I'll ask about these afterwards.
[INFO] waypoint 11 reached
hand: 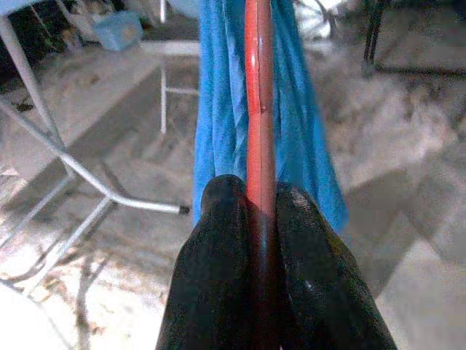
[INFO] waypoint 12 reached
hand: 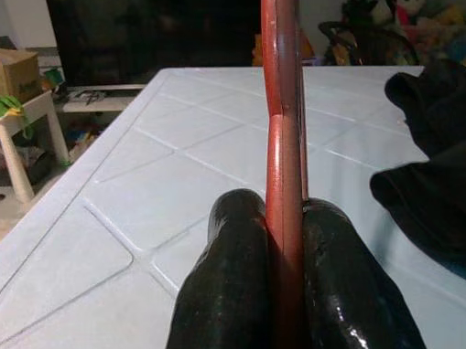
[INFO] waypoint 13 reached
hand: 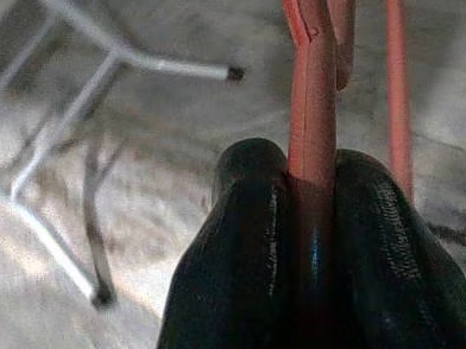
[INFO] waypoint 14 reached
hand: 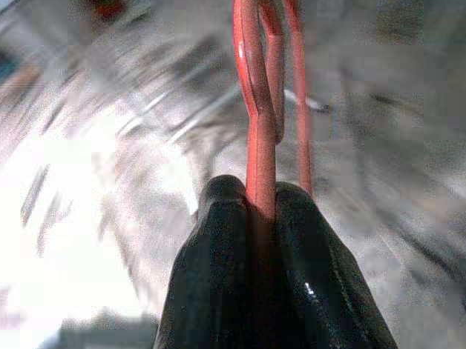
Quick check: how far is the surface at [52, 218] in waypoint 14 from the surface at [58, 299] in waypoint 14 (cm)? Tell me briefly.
About 33.2 centimetres, straight-line.
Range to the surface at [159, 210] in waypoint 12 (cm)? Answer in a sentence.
The depth is 27.5 centimetres.
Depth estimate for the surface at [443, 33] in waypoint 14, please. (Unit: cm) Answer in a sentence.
Its depth is about 92.4 centimetres.
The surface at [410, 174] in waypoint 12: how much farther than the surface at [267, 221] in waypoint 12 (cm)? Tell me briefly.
About 18.9 centimetres further away.
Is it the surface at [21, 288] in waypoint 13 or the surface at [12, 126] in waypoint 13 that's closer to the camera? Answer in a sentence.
It's the surface at [21, 288] in waypoint 13.
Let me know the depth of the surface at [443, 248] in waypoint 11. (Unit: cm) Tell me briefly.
About 77.6 centimetres from the camera.
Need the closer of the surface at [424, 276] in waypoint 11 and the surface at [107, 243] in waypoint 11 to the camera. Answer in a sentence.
That would be the surface at [424, 276] in waypoint 11.
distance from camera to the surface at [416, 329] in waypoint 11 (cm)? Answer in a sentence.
The depth is 64.9 centimetres.
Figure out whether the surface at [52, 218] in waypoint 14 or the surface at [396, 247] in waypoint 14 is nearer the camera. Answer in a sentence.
That would be the surface at [396, 247] in waypoint 14.
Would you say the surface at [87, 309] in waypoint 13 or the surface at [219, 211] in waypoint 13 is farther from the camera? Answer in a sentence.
The farther one is the surface at [87, 309] in waypoint 13.
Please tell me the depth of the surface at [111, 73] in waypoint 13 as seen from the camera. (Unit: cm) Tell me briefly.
About 108.1 centimetres.
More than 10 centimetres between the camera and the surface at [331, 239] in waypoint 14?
No.
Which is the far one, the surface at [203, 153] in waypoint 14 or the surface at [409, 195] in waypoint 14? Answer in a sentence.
The surface at [203, 153] in waypoint 14, it's more distant.
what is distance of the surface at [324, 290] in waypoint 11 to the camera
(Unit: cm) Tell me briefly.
Depth: 5.4 centimetres.
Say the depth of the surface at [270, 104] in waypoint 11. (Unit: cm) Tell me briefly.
9.7 centimetres.
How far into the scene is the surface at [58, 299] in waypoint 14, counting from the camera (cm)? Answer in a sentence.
Its depth is about 91.7 centimetres.
